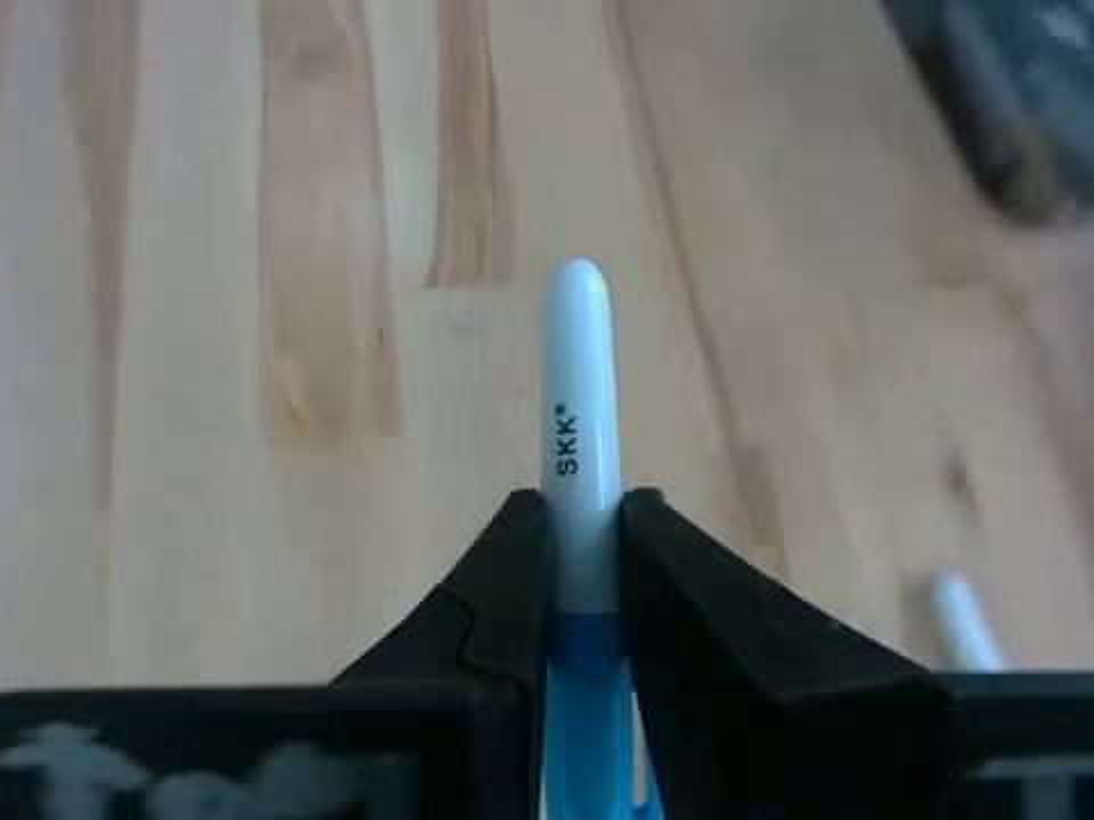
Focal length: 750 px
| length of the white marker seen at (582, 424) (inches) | 2.0 |
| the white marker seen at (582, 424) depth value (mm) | 102 |
